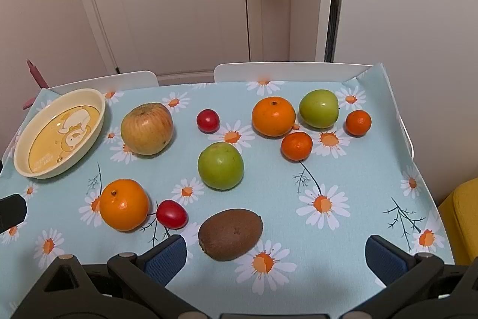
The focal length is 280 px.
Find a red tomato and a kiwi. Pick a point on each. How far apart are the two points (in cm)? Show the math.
Red tomato: pixel (172, 215), depth ≈ 29.2 cm
Kiwi: pixel (231, 232), depth ≈ 26.5 cm
Difference across the image ≈ 7.0 cm
Depth difference = 29.2 - 26.5 = 2.7 cm
Straight-line distance = sqrt(difference across the image^2 + depth difference^2) = sqrt(7.0^2 + 2.7^2) = 7.5 cm
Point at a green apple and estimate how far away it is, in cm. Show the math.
Position in the image: (220, 166)
Opposite edges: (220, 142), (220, 189)
Span in pixels = 189 - 142 = 47 px
Real span ≈ 5.5 cm
Distance = focal length * real span / span in pixels = 280 * 5.5 / 47 = 32.8 cm
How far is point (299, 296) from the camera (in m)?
0.261
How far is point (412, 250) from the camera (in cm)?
28.6
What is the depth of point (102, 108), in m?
0.389
